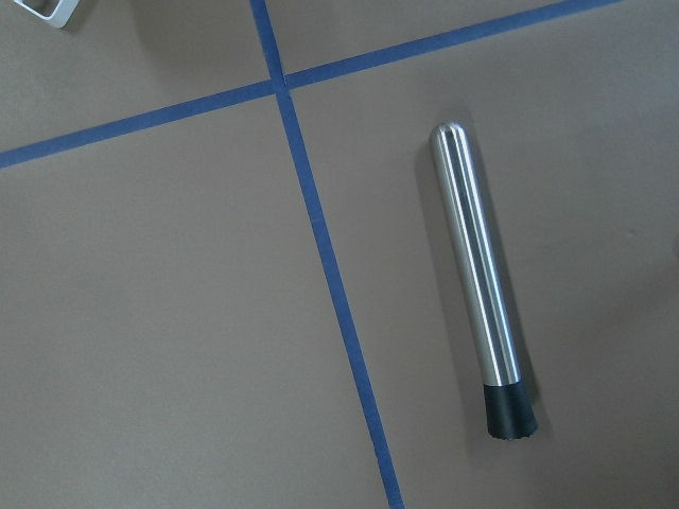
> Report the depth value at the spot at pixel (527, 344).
13.5 inches or so.
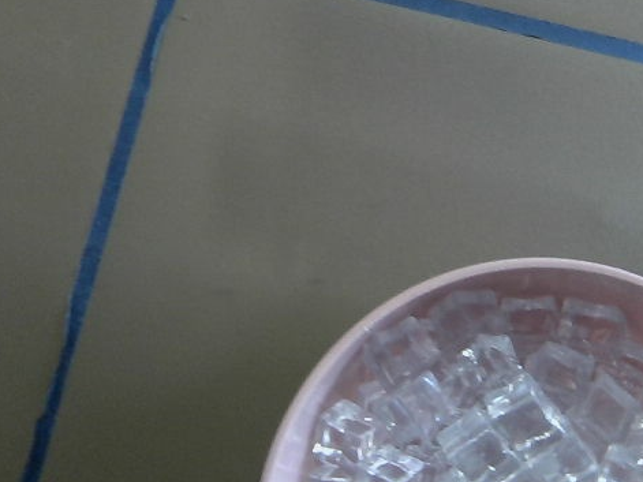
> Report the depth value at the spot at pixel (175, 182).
13.2 inches or so.
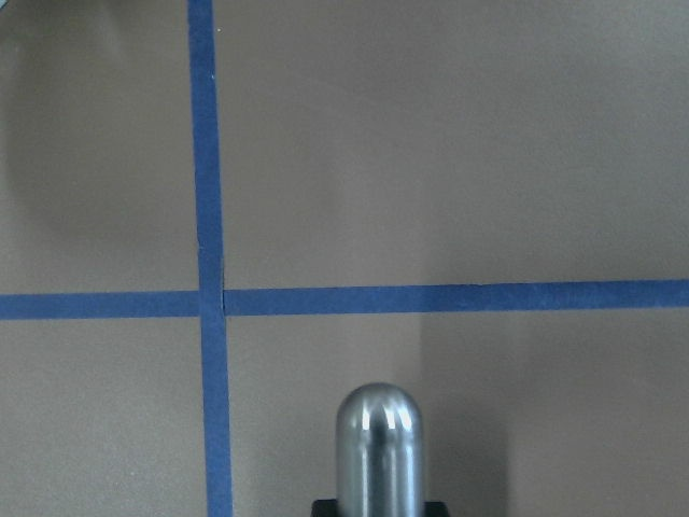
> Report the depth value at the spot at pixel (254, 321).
7.4 inches or so.
